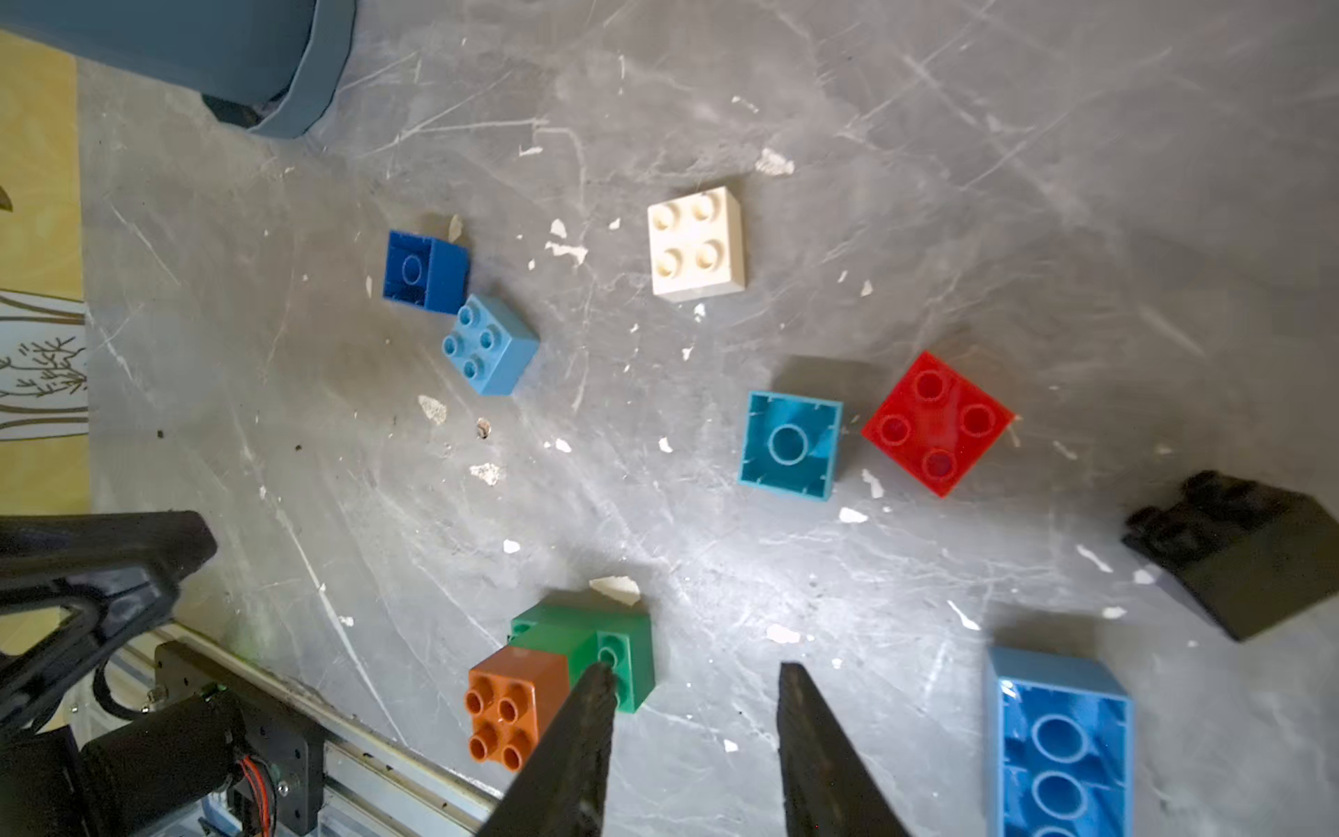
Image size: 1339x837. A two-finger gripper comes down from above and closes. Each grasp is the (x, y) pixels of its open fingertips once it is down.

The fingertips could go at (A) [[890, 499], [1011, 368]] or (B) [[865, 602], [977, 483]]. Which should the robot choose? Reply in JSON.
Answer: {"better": "A", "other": "finger_hits_object"}

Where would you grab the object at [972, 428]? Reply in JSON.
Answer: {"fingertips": [[911, 550], [949, 287]]}

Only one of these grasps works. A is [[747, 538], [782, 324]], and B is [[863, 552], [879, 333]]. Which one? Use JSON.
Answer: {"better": "A", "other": "slips"}

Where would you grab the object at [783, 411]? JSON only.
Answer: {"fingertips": [[787, 508], [808, 370]]}

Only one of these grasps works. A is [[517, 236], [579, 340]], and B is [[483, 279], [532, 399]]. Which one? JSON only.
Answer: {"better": "B", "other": "misses"}

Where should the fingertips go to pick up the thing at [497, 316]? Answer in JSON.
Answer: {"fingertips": [[491, 273], [503, 422]]}

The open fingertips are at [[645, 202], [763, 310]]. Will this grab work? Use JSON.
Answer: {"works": true}

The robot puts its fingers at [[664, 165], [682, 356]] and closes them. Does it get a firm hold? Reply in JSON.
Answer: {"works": true}

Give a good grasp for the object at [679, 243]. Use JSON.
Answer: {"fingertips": [[641, 268], [770, 238]]}

